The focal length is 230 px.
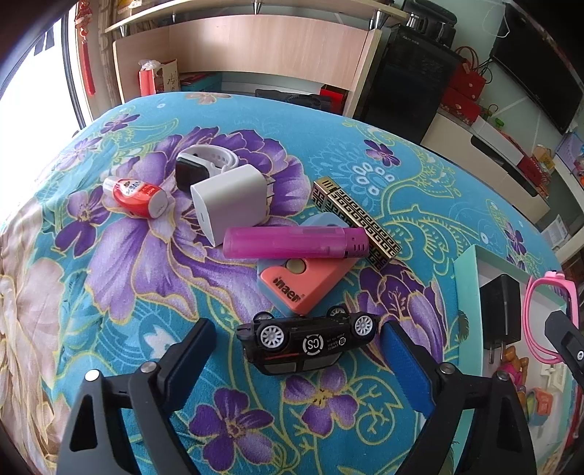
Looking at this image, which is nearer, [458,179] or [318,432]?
[318,432]

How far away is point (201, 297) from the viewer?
12.3 cm

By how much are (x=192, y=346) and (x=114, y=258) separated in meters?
0.10

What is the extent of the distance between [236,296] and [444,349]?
152mm

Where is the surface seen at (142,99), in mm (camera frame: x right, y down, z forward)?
(-272, -280, 251)

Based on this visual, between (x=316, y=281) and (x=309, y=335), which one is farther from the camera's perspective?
(x=316, y=281)

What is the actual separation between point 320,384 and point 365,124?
31.2 centimetres

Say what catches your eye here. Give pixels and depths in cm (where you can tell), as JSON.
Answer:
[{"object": "white watch", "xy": [203, 164], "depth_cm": 13.9}, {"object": "magenta lighter", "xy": [296, 243], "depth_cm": 11.9}, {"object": "gold-patterned bar", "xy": [356, 219], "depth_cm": 14.9}, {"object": "black charger", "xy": [500, 314]}, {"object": "overturned black toy car", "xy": [307, 342], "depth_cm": 9.4}, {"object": "red tube", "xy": [137, 194], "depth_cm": 13.2}]

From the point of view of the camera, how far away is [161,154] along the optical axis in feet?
0.59

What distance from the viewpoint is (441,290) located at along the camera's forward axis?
0.15 meters

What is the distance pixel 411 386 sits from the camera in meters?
0.07

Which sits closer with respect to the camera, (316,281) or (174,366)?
(174,366)

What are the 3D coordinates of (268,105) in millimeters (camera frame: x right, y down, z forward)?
(-38, -207, 253)

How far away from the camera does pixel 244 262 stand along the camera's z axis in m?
0.14

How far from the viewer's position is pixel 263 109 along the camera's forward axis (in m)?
0.24

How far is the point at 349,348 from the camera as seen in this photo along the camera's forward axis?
101 millimetres

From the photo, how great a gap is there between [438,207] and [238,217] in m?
0.20

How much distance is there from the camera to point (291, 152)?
0.660ft
